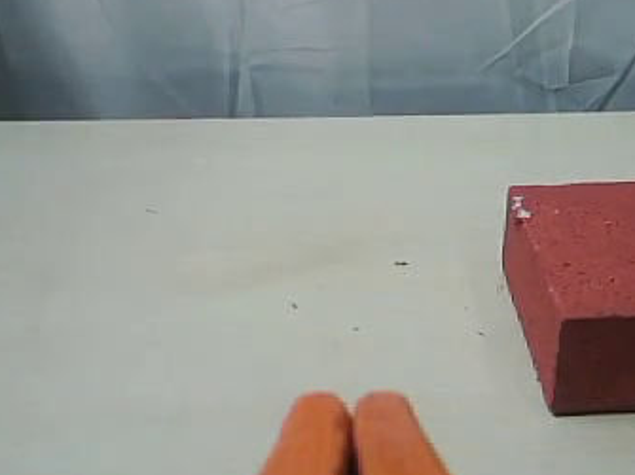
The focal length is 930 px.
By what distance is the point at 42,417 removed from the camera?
0.416m

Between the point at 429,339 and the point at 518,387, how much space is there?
52 mm

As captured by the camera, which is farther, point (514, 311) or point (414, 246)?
point (414, 246)

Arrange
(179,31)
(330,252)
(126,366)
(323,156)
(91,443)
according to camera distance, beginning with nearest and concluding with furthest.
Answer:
1. (91,443)
2. (126,366)
3. (330,252)
4. (323,156)
5. (179,31)

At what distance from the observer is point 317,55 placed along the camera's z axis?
0.719m

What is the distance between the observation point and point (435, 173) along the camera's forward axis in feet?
2.006

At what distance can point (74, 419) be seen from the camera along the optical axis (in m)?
0.414

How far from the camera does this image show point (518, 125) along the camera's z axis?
0.675 meters

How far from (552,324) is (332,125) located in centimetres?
33.0

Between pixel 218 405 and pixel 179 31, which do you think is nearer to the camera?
pixel 218 405

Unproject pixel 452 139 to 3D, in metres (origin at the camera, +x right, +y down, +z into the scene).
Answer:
(0.096, -0.070, 0.658)

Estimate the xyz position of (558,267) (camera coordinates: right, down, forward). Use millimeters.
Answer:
(106, 13, 410)

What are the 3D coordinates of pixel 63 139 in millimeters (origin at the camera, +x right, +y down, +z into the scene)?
(-184, -71, 680)

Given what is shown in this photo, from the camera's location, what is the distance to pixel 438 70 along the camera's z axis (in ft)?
2.371

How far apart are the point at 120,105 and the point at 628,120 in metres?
0.390

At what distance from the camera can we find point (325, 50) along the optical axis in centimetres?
71.7

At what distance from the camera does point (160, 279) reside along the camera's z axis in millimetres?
509

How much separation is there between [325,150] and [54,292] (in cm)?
22.6

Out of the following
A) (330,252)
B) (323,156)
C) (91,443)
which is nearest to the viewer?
(91,443)

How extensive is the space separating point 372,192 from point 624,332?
0.782ft

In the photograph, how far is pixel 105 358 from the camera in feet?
1.478

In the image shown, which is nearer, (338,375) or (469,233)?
(338,375)

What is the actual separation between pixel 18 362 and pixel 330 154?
271mm
